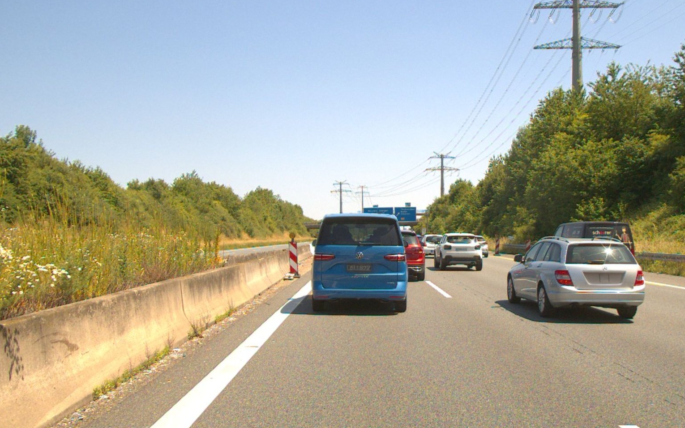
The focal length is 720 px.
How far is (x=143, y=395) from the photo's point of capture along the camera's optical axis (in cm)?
688

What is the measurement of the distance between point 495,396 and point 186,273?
264 inches

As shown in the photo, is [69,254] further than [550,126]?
No

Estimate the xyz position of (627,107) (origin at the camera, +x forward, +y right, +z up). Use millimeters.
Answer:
(57626, 23092, 8206)

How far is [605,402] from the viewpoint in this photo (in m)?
6.52

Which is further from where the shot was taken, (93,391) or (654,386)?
(654,386)

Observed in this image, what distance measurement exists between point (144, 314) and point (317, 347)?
2295 mm

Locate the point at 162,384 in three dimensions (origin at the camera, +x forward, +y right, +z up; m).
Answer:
(7.33, -1.80, -1.63)

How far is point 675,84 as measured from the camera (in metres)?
52.8

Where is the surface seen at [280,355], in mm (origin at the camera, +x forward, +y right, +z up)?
(9035, -772, -1682)

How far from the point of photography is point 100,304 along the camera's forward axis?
287 inches

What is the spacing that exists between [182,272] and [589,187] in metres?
45.2

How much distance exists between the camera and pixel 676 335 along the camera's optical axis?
1078 centimetres

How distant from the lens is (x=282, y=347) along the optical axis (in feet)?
31.7

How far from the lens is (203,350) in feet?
30.9

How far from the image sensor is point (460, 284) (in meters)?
21.5

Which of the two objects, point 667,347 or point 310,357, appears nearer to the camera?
point 310,357

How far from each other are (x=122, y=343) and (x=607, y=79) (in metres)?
58.4

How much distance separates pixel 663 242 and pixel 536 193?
106ft

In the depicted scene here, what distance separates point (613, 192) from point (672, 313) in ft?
136

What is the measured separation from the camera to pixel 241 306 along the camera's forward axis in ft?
47.7

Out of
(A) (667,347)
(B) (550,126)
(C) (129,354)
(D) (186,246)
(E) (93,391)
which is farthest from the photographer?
(B) (550,126)

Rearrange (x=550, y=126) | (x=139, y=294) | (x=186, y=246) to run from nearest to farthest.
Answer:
(x=139, y=294)
(x=186, y=246)
(x=550, y=126)
